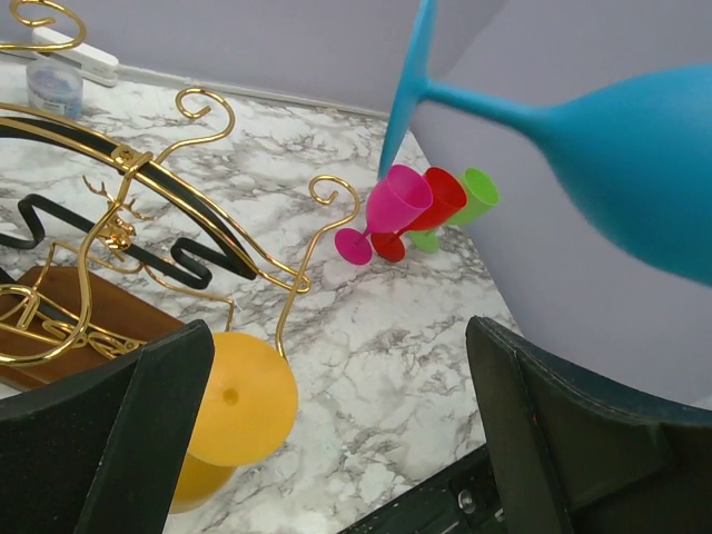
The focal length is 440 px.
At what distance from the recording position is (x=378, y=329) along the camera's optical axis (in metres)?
0.691

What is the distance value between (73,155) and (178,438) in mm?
580

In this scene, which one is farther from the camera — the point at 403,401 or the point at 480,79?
the point at 480,79

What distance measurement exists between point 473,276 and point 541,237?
156 mm

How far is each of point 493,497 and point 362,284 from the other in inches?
14.77

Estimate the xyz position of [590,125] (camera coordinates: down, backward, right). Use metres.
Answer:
(-0.053, -0.156, 0.083)

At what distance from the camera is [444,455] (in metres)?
0.638

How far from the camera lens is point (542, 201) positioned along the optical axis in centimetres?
87.2

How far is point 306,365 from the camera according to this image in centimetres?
59.0

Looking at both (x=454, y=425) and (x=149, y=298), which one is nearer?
(x=149, y=298)

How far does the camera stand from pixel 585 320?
0.831 metres

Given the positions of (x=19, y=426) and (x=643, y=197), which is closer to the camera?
(x=19, y=426)

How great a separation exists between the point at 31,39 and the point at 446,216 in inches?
25.28

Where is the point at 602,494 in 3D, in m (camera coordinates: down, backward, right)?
(0.035, -0.069, 0.039)

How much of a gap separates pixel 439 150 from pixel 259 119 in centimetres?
45.9

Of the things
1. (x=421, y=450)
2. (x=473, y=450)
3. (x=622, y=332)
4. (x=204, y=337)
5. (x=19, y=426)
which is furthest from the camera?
(x=622, y=332)

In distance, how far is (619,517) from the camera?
0.223 ft

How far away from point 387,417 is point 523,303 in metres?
0.458

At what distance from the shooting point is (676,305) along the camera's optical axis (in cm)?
71.4

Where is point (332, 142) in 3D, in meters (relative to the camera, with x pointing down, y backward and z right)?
(-0.258, -0.868, -0.056)

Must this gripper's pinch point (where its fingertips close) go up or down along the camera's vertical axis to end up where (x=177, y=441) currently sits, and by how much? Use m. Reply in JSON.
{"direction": "down", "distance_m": 0.028}

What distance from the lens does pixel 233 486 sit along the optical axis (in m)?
0.469

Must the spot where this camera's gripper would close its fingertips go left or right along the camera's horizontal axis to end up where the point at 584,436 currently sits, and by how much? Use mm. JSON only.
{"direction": "right", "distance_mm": 46}

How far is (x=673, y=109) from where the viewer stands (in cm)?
14.1

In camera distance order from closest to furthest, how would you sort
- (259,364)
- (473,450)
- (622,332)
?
1. (259,364)
2. (473,450)
3. (622,332)

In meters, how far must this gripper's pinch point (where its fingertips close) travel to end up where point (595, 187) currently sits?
0.108

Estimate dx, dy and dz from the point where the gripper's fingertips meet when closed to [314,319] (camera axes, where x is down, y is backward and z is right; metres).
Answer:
(0.050, -0.484, -0.059)
